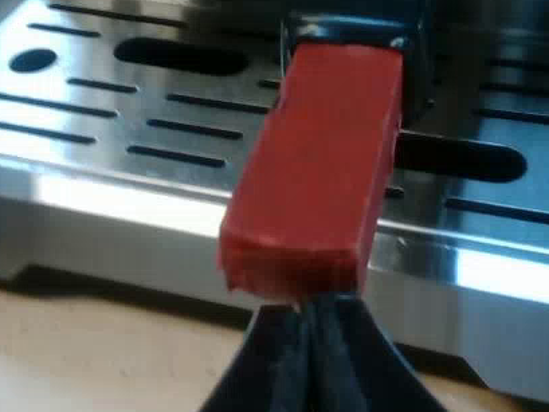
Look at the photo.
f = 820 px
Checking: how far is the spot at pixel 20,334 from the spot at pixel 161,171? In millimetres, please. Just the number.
83
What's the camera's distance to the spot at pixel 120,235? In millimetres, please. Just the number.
269
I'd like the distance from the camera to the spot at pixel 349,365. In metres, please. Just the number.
0.087
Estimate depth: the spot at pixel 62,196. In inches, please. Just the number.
10.8
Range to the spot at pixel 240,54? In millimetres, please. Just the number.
324
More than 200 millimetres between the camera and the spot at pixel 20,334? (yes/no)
Yes.
